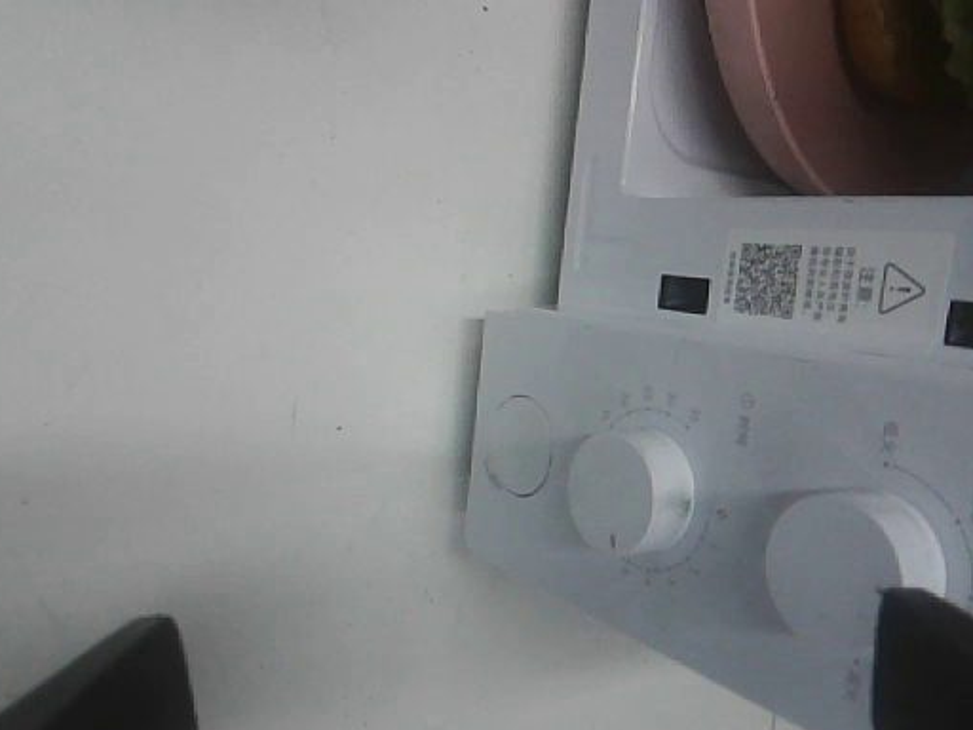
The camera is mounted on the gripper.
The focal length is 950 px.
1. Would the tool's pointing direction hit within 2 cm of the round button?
nope
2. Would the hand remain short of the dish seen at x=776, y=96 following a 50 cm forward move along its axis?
nope
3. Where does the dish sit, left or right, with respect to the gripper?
It's right for the dish.
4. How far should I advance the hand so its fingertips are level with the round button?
Looks like 19.3 cm.
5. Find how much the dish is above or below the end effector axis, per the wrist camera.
It's 6.0 cm up.
